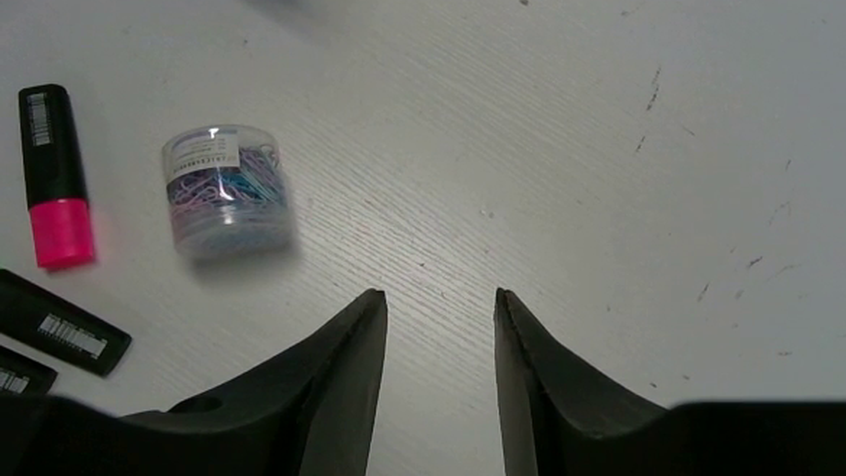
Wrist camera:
Query: What lateral offset separates the pink marker from the gripper's fingertips? A rough figure will do.
Result: left 8 inches
Query: left or right of the gripper, the pink cap?
Result: left
Query: Estimate the distance from the camera to the pink marker. A rough figure will do.
Result: 12 inches
